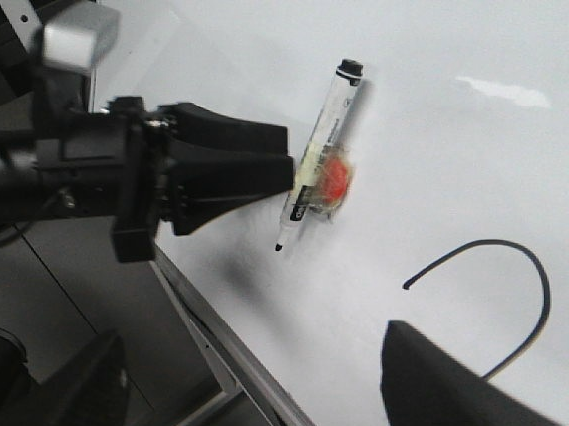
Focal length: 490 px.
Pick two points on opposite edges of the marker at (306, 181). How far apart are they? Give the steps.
Actual size: about 13.6 cm
Endpoints: (281, 248), (353, 61)
Size in pixels = sqrt((353 - 281)^2 + (248 - 61)^2) = 200 px
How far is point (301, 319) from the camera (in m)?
0.362
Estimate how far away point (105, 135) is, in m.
0.270
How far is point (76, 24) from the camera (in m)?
0.244
